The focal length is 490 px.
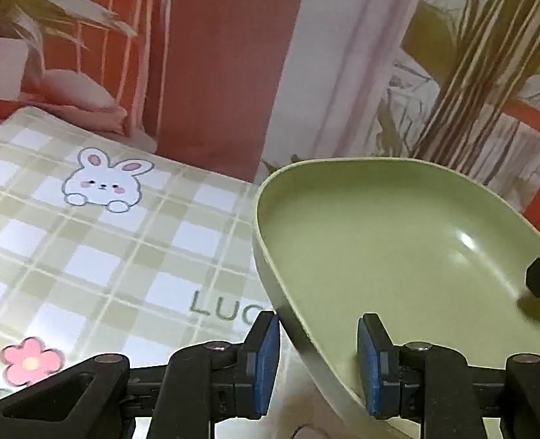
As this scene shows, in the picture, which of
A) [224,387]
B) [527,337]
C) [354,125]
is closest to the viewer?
[224,387]

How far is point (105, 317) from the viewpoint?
30.6cm

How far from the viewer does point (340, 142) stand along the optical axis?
1.478 ft

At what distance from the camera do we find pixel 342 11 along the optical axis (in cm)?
36.0

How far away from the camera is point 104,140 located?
0.463 metres

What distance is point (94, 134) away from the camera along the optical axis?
1.543 ft

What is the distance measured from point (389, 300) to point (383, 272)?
0.042ft

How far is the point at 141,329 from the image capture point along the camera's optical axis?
12.09 inches

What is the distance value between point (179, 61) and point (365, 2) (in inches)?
6.66

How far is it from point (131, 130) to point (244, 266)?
20.8 cm

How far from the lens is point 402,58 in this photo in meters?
0.381

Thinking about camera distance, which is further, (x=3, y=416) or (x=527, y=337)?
(x=527, y=337)

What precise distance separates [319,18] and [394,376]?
331 mm

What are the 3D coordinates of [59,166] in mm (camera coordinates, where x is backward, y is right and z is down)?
(-407, -186, -45)

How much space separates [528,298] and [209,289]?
0.719ft

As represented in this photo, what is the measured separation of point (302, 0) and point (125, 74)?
0.181 metres

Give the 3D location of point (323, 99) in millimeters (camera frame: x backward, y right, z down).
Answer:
(-423, 46, -105)

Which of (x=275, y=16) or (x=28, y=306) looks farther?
(x=275, y=16)

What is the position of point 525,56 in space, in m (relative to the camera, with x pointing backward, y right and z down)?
(-0.353, 0.209, -0.135)

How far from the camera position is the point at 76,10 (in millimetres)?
383

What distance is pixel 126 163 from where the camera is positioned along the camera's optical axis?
17.32 inches

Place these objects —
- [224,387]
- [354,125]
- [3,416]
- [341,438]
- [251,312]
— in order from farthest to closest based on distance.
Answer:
[354,125] → [251,312] → [341,438] → [224,387] → [3,416]

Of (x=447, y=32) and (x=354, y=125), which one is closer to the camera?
(x=447, y=32)
